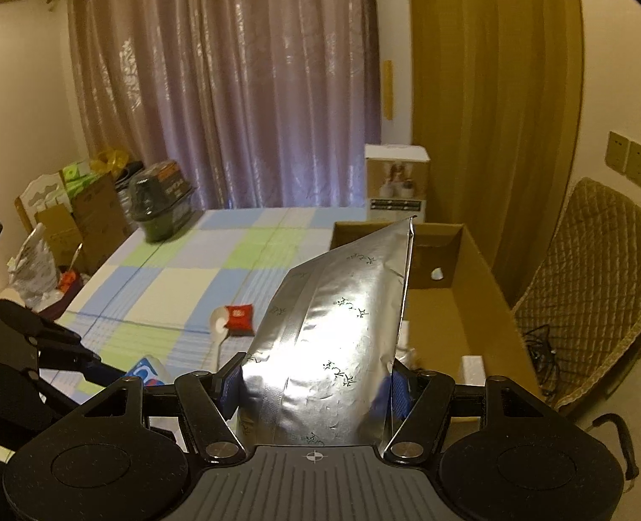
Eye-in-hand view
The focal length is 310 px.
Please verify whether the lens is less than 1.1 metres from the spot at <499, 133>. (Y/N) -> Y
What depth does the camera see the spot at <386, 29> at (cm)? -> around 87.1 centimetres
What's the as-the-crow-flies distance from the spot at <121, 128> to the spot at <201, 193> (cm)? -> around 66.7 centimetres
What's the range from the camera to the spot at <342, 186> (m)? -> around 1.559 metres
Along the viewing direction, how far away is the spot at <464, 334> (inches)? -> around 16.7 inches
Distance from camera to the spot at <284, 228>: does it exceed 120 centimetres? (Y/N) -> N
